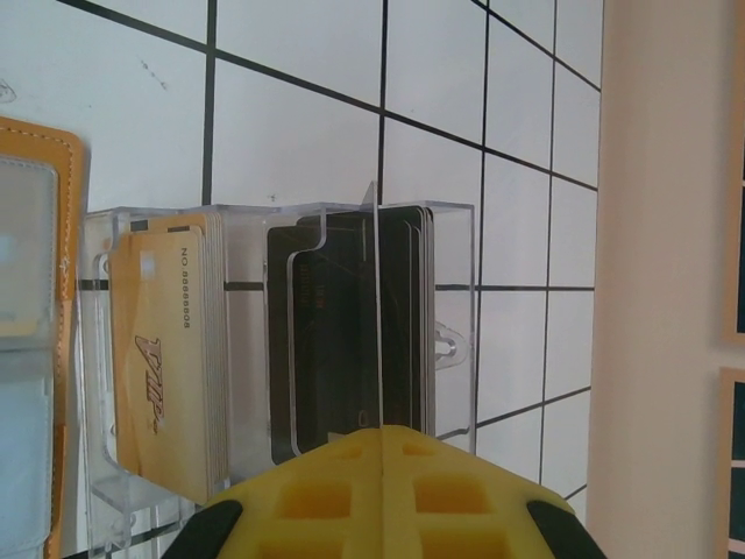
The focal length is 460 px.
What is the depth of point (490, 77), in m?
0.329
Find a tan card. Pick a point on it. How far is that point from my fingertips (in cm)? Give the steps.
Where the fingertips would meet: at (382, 454), depth ≈ 9.3 cm
Tan card: at (156, 288), depth ≈ 15.1 cm
Ahead = object depth − fingertip depth = 15.1 − 9.3 = 5.8 cm
Right of the fingertips ≈ -7.3 cm
Down from the fingertips ≈ -3.3 cm
Straight-line distance = √(ahead² + right² + down²) = √(5.8² + (-7.3)² + (-3.3)²) = 9.9 cm
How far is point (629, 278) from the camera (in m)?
0.461
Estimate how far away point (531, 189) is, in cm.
37.1
